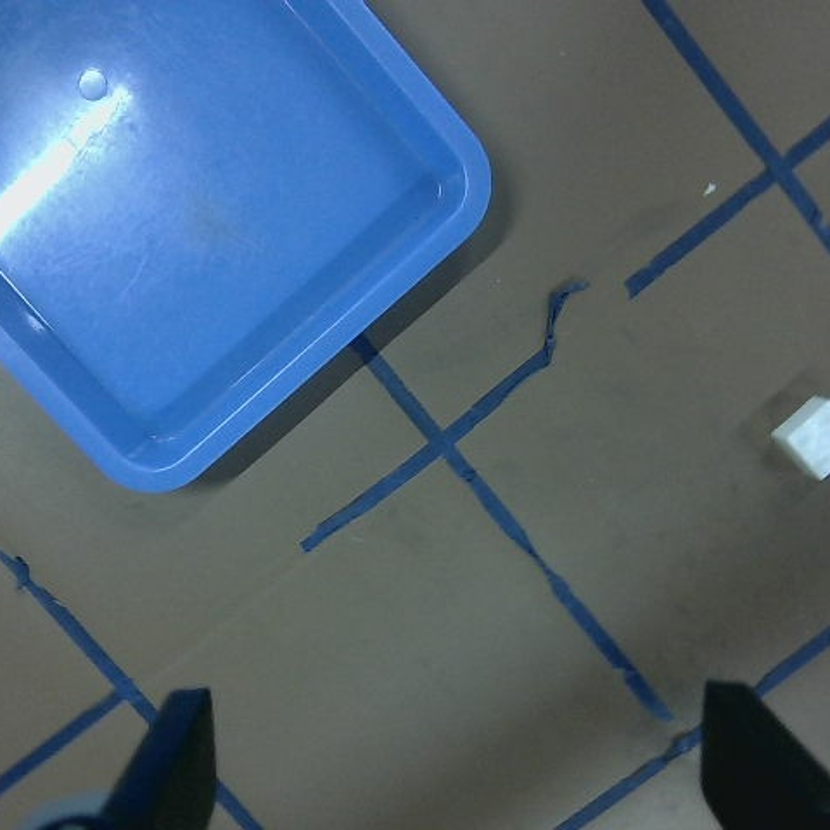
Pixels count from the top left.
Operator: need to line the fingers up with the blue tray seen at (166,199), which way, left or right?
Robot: left
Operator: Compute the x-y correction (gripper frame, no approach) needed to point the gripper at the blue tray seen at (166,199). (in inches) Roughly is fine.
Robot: left 5 in, up 6 in
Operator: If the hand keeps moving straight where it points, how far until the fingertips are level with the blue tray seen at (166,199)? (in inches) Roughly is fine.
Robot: 12 in
